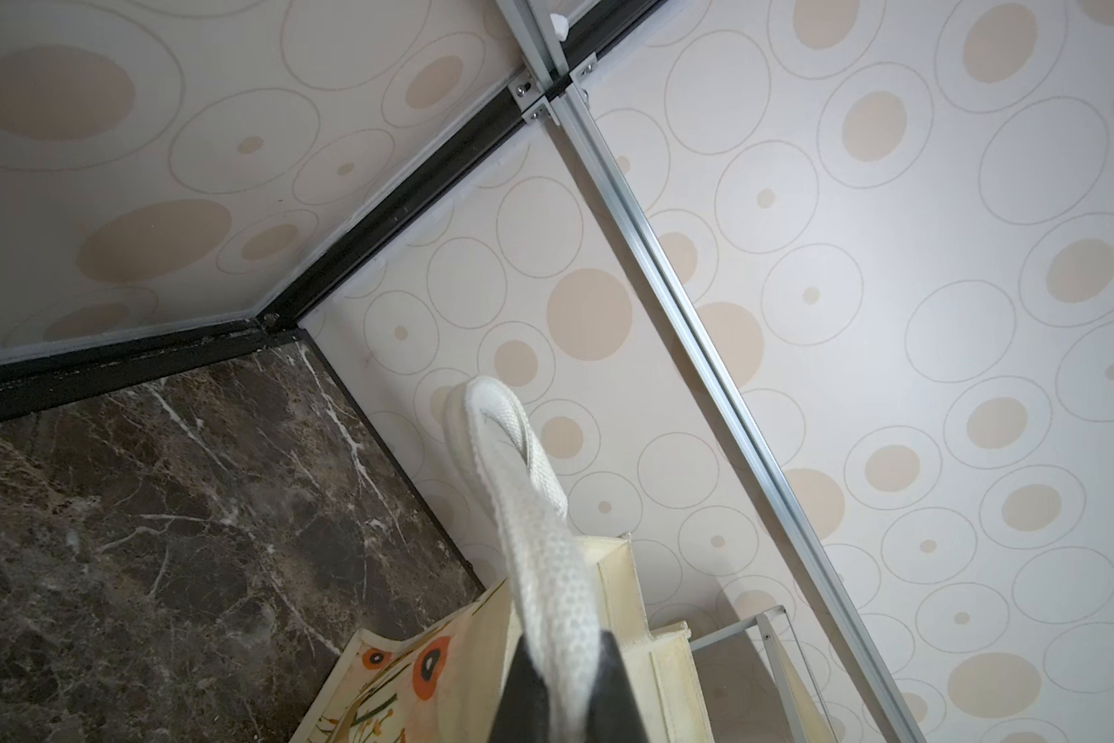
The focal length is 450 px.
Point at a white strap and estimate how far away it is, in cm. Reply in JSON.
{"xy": [564, 623], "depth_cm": 7.8}
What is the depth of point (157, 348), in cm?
45.8
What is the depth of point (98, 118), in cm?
23.3
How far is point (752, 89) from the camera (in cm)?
46.0
